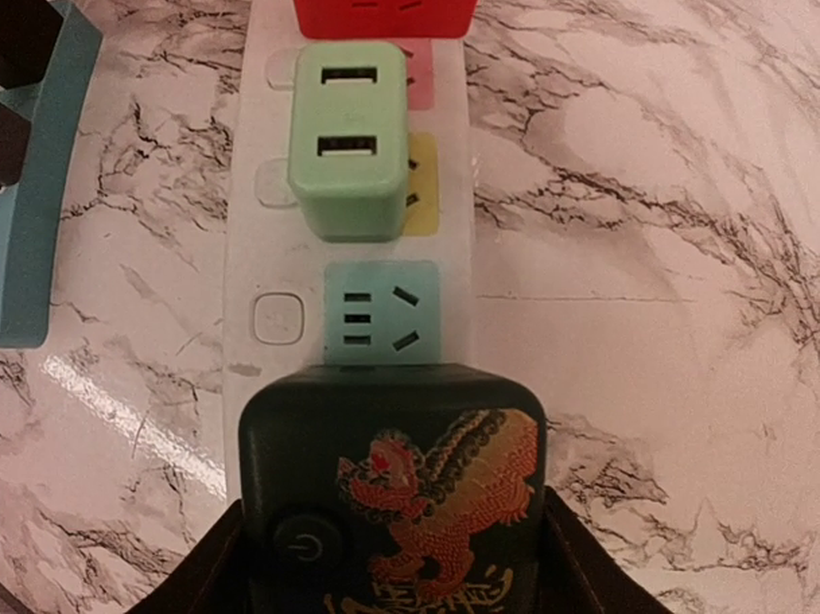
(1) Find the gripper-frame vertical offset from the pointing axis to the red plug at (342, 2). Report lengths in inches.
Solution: The gripper should go 4 in up.
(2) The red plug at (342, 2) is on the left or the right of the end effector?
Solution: For the red plug at (342, 2), it's left.
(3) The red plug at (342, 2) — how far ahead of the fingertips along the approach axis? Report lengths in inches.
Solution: Looks like 3 in.
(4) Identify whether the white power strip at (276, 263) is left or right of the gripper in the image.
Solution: Easy: left.
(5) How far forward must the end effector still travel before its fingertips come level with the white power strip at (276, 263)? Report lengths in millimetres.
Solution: About 60 mm.
